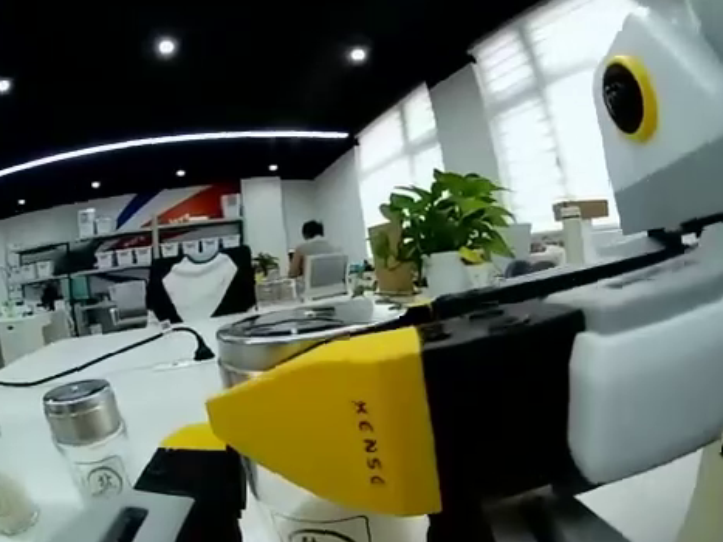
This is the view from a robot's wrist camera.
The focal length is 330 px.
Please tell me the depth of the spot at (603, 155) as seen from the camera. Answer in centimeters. 162
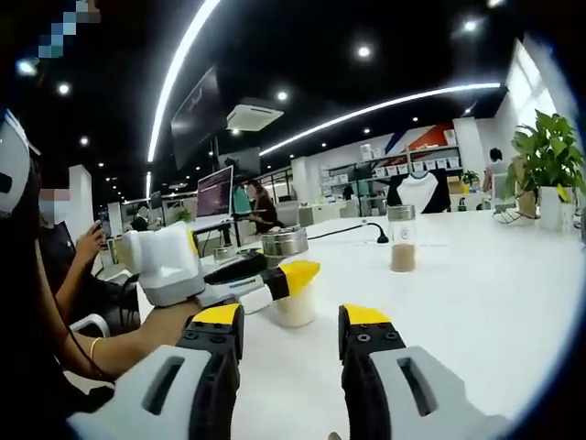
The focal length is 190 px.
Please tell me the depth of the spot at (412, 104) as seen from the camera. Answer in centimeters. 334
